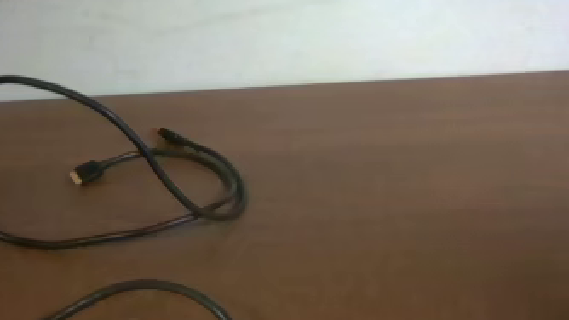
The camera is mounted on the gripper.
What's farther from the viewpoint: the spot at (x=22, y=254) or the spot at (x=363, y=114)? The spot at (x=363, y=114).
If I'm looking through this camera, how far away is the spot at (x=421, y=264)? 38.4 cm.
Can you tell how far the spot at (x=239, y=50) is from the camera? 60.7 cm.
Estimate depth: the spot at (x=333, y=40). 62.2 cm.
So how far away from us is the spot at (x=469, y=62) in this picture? 66.8 cm.
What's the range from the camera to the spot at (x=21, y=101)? 58.6 cm.
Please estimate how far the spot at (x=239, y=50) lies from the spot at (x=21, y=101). 25.1 cm.
